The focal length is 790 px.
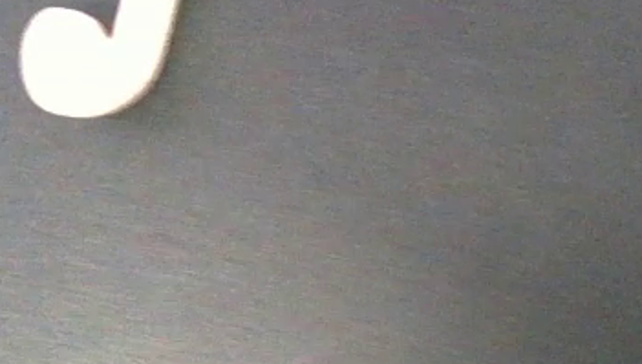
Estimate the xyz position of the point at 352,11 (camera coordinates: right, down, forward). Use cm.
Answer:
(0.5, -2.7, 12.7)

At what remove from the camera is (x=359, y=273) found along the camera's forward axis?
12.0cm

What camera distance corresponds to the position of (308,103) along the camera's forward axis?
0.13m

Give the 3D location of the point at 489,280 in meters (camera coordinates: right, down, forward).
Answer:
(0.025, 0.015, 0.115)

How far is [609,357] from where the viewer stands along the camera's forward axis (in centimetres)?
10.9

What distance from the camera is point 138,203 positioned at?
131 mm

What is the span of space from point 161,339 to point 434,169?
0.165 feet

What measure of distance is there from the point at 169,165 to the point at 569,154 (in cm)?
6.3

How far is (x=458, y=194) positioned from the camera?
11.8 centimetres

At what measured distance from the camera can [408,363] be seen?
0.12m

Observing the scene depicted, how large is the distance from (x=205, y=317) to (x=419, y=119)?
0.04m

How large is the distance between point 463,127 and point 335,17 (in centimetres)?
2.7

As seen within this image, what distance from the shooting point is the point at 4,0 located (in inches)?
5.65

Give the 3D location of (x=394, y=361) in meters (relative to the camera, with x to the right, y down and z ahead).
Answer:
(0.011, 0.027, 0.117)

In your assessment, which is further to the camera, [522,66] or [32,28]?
[32,28]

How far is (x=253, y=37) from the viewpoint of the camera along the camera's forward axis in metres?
0.13

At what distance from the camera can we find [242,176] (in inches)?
5.03

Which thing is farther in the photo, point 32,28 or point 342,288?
point 32,28

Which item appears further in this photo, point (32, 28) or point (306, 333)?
point (32, 28)

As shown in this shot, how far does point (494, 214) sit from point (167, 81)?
5.7 cm

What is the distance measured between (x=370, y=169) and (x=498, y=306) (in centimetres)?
2.9
